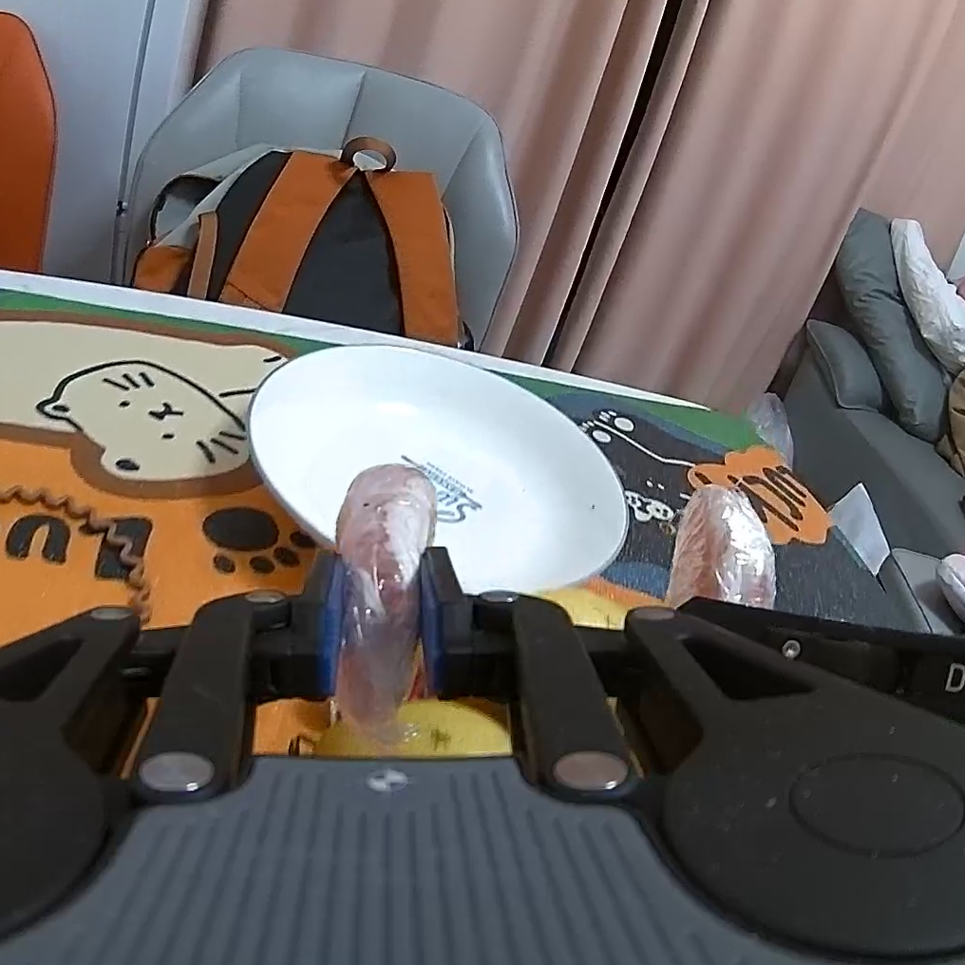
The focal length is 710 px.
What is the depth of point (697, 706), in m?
0.07
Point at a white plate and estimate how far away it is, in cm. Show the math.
Position in the image: (531, 499)
Endpoints: (251, 407), (625, 529)
Apparent size = sqrt((625 - 251)^2 + (529 - 407)^2) = 393 px
Actual size ≈ 20.6 cm
Distance = focal length * actual size / apparent size = 710 * 20.6 / 393 = 37.2 cm
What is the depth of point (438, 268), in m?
0.78
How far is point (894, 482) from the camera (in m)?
1.47
